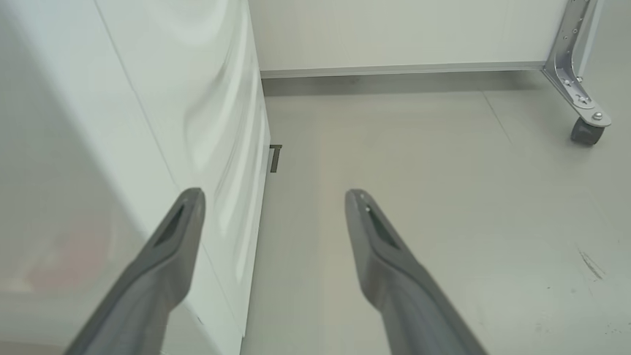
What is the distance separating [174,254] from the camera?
7.6cm

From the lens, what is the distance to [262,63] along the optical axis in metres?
0.713

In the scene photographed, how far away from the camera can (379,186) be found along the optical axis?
61.1 cm

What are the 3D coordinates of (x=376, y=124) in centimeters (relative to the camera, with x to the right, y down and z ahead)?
(11.9, -10.6, 72.9)

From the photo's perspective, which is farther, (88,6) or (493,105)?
(493,105)

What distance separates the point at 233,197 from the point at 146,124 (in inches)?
7.97

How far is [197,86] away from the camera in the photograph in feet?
0.913

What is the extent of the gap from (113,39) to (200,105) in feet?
0.408

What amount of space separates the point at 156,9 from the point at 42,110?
10.8 centimetres

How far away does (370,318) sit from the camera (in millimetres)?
454

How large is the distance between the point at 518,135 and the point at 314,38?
412 mm

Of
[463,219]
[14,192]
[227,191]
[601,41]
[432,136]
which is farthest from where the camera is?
[601,41]

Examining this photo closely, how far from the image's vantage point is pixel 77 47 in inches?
5.31

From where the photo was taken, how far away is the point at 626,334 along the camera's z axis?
443 mm

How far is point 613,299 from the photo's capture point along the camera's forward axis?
473 mm

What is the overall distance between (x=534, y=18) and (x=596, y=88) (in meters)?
0.237

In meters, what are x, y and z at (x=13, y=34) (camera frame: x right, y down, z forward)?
(-0.107, -0.051, 0.109)

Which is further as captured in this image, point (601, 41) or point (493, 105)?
point (601, 41)

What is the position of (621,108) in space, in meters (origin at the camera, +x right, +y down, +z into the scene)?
(0.576, -0.131, 0.743)

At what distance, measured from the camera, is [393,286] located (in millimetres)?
77

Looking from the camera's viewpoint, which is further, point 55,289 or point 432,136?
point 432,136

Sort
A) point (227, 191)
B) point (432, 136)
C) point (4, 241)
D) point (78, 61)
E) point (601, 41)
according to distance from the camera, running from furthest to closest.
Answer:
point (601, 41), point (432, 136), point (227, 191), point (4, 241), point (78, 61)

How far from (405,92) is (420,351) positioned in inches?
30.93
